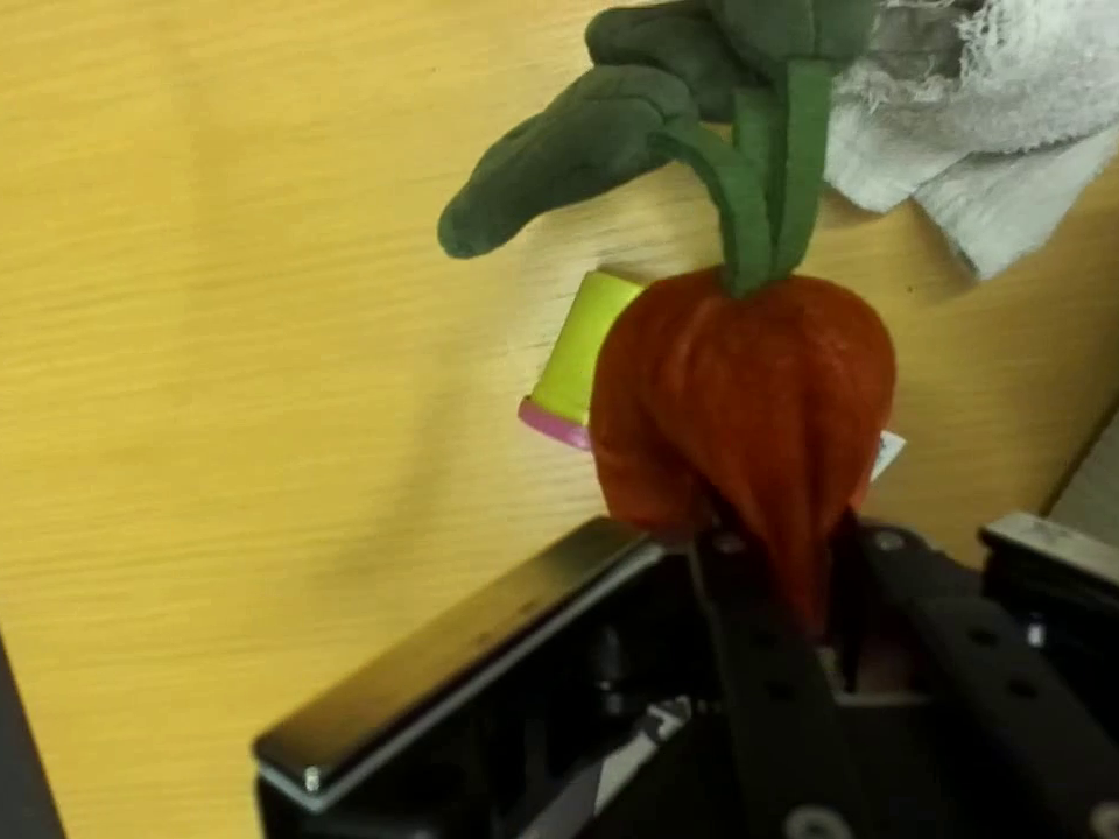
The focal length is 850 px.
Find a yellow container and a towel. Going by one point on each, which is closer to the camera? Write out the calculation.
Yellow container: pixel (554, 409), depth ≈ 28.2 cm
Towel: pixel (989, 100), depth ≈ 22.9 cm
Depths: 22.9 < 28.2
Closer: towel
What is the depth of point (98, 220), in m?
0.332
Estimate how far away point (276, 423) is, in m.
0.342
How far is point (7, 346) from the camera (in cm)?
34.8
